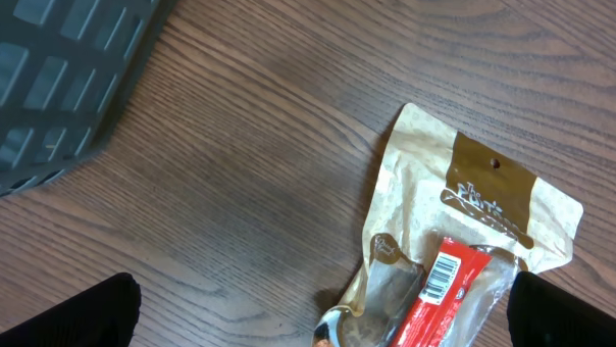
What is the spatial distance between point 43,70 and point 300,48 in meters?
0.15

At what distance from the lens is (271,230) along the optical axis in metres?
0.25

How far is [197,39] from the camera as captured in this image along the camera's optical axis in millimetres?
241

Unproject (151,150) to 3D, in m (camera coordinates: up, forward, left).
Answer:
(0.017, 0.249, 0.117)

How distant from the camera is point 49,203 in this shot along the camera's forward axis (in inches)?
10.08

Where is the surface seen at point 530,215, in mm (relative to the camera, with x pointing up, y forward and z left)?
(-29, 225, -155)

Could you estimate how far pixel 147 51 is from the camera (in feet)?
0.76

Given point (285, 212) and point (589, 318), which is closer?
point (589, 318)

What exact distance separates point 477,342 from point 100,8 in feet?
1.07

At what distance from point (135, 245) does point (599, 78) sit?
1.201 ft

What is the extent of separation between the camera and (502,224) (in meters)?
0.21

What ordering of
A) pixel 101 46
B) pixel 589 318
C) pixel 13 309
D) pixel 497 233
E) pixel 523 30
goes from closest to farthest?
pixel 589 318 → pixel 101 46 → pixel 497 233 → pixel 523 30 → pixel 13 309

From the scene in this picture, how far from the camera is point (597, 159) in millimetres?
238

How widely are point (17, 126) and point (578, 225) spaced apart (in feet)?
1.15

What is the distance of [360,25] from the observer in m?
0.23

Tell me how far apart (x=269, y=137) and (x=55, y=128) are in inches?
4.94

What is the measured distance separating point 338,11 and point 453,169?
0.448 ft

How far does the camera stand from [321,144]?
244 mm

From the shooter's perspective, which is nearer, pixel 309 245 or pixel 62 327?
pixel 62 327

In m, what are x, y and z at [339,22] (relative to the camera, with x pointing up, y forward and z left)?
(0.107, 0.236, -0.022)

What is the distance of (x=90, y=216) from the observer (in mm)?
256

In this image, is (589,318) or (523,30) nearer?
(589,318)

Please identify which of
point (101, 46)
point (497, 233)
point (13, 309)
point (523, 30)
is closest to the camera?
point (101, 46)
